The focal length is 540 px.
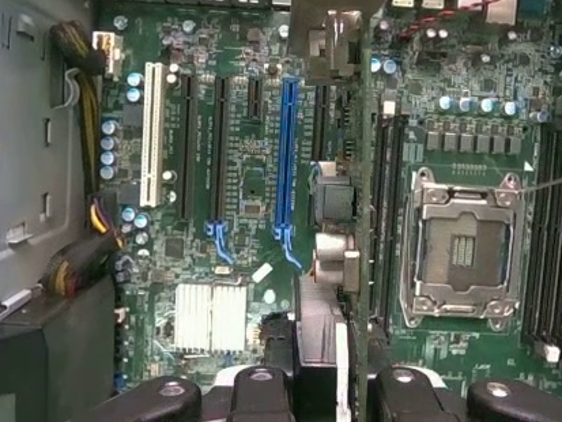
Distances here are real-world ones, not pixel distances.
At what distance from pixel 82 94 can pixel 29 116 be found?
0.190ft

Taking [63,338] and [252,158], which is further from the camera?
[252,158]

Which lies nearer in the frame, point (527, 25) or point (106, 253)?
point (106, 253)

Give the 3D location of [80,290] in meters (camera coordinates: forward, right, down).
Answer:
(0.282, -0.104, 0.041)

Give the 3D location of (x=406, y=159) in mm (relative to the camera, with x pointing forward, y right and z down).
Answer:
(334, 79, -32)

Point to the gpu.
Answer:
(329, 214)

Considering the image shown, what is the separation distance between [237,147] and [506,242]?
0.594 ft

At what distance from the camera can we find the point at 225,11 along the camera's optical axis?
322 millimetres

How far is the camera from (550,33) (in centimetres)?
32.5

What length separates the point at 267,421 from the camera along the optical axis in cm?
9.1

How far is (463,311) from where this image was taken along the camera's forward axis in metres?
0.342

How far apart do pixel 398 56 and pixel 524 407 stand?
0.870 ft

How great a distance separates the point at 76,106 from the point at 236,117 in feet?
0.305

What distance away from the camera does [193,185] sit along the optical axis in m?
0.334

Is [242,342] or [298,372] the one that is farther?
[242,342]

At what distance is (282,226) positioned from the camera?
1.078 feet

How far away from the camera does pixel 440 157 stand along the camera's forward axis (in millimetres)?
334

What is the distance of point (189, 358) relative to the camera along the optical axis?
34.7cm
